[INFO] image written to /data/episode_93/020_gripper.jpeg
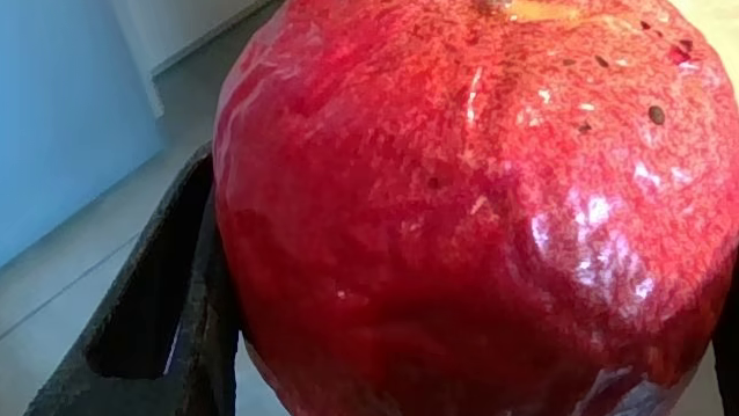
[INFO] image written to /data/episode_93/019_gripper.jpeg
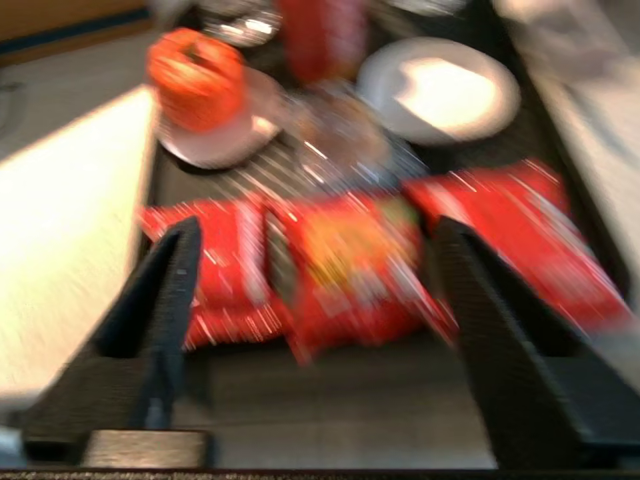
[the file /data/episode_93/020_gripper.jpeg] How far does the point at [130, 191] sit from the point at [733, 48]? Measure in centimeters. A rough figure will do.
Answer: around 105 centimeters
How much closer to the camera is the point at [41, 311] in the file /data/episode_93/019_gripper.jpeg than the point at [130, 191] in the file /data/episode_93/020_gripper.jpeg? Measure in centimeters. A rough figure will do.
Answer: 85 centimeters
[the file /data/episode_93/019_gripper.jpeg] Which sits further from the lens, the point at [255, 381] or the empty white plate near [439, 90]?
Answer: the empty white plate near [439, 90]
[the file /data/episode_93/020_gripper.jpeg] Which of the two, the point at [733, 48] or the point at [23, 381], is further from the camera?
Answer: the point at [733, 48]
